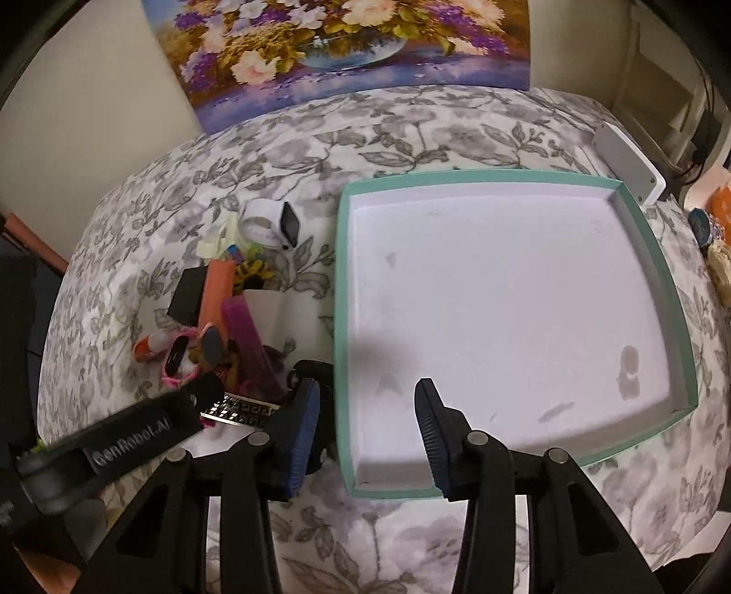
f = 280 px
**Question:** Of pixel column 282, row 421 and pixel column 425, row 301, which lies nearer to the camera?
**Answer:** Pixel column 282, row 421

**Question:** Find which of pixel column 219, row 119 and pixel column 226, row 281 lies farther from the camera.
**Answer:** Pixel column 219, row 119

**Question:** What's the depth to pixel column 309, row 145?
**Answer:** ~28.7 cm

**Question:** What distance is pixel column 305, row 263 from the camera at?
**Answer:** ~23.4 cm

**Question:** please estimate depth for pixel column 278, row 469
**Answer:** ~6.7 cm

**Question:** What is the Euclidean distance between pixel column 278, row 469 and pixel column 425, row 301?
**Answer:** ~15.6 cm

